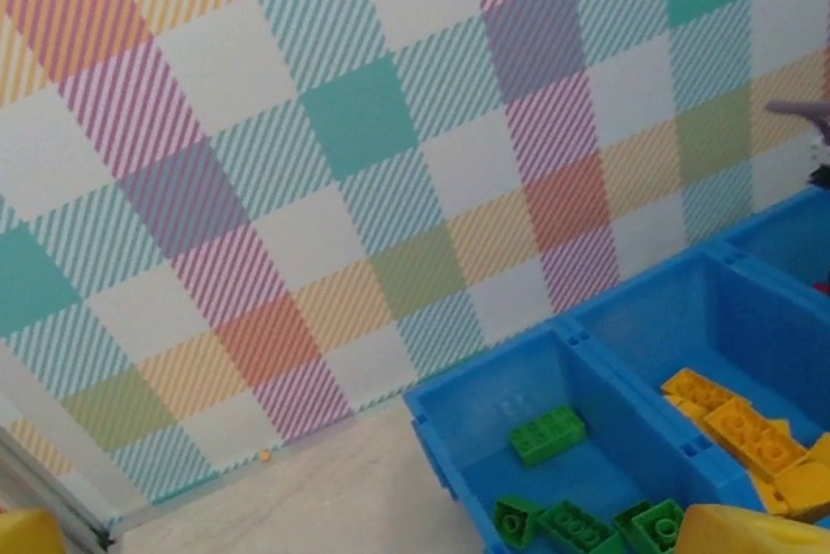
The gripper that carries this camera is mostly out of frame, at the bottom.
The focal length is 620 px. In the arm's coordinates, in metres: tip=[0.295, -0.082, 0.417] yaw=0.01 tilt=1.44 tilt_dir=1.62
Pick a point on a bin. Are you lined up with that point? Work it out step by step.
Bin: at (481, 386)
Where the gripper would land if lowered vertically: below the image
Error right in the image ≈ 0.008 m
Error up in the image ≈ 0.344 m
Image right, in the arm's axes = (cos(yaw), sin(yaw)) = (cos(0.01), sin(0.01)) = (1.000, 0.010)
Image up, in the arm's axes = (-sin(yaw), cos(yaw)) = (-0.010, 1.000)
Move = error right · image right + error up · image up = 0.008 · (1.000, 0.010) + 0.344 · (-0.010, 1.000) = (0.005, 0.344) m
Goal = tip + move = (0.295, -0.082) + (0.005, 0.344) = (0.300, 0.262) m
Distance to move = √(0.005² + 0.344²) = 0.344 m
Lined up (within 0.02 m)? 0.344 ≥ 0.02, so no
